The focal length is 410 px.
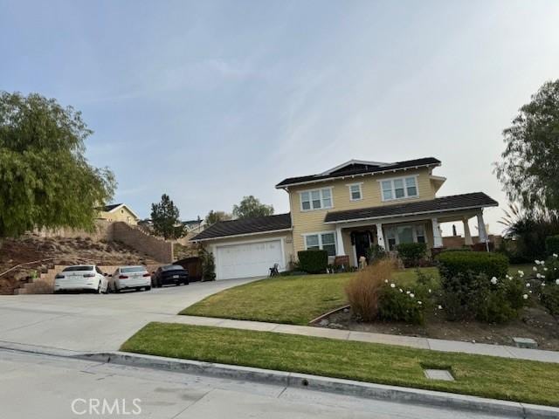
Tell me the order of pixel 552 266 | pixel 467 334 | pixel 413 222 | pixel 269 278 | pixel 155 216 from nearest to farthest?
pixel 467 334 → pixel 552 266 → pixel 269 278 → pixel 413 222 → pixel 155 216

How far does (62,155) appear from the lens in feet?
61.1

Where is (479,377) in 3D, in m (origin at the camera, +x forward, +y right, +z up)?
(6.19, 3.03, -2.54)

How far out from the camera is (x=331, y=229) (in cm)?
2634

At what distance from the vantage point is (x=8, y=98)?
63.2 ft

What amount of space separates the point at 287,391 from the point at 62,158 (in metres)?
16.8

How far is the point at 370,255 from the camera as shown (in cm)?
2239

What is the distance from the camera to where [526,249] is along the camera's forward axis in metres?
20.4

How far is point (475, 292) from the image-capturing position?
9766 mm

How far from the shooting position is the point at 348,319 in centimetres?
1020

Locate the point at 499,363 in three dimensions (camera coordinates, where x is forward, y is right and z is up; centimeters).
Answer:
(699, 375, -263)

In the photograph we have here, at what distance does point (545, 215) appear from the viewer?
858 inches

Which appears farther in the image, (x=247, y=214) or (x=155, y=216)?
(x=247, y=214)

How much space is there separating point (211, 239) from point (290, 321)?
61.4ft

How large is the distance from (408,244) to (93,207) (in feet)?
53.7

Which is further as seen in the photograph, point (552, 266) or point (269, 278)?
point (269, 278)

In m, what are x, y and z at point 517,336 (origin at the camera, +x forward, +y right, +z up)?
(9.05, 5.26, -2.81)

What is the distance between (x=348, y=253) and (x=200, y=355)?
66.4 feet

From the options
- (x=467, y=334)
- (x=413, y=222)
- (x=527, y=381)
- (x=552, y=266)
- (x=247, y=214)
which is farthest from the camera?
(x=247, y=214)

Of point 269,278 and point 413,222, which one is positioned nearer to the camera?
point 269,278

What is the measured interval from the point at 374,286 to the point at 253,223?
1977 cm

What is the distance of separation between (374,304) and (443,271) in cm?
213

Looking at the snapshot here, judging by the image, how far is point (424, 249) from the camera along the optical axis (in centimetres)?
2183
